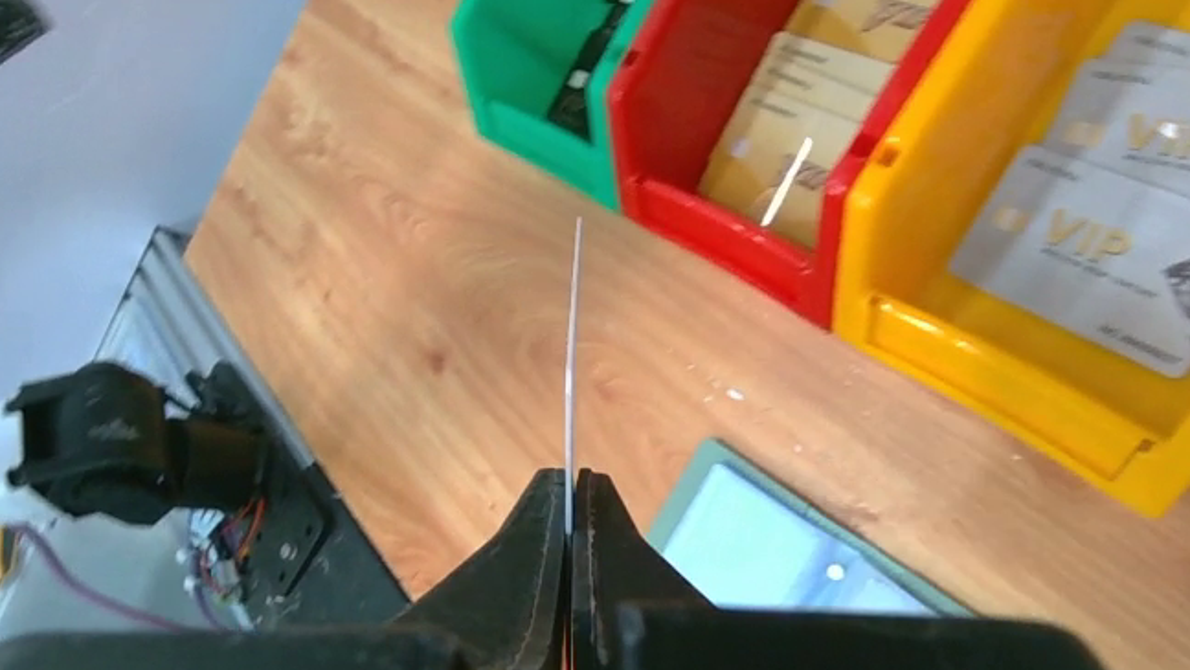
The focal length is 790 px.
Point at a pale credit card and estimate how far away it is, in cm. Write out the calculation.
Location: (1130, 263)
Opposite edges: (1079, 334), (1146, 185)
Size in the image = sqrt((1146 - 1079)^2 + (334 - 185)^2) = 163 px
Physical size: about 5.4 cm
Depth = focal length * physical size / size in the image = 790 * 5.4 / 163 = 26.2 cm
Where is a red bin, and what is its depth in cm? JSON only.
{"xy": [724, 4], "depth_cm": 33.0}
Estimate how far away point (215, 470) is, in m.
0.517
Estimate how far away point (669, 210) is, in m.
0.344
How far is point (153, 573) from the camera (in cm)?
63.6
